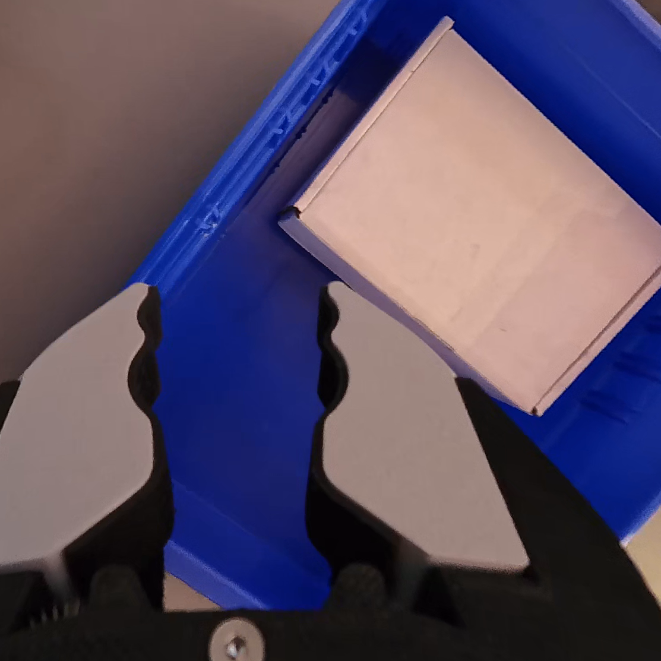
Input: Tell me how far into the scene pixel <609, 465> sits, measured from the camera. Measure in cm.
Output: ~23.7 centimetres.
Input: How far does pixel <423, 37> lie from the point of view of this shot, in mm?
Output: ~233 millimetres.
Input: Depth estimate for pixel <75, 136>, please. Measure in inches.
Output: ~9.1 inches.
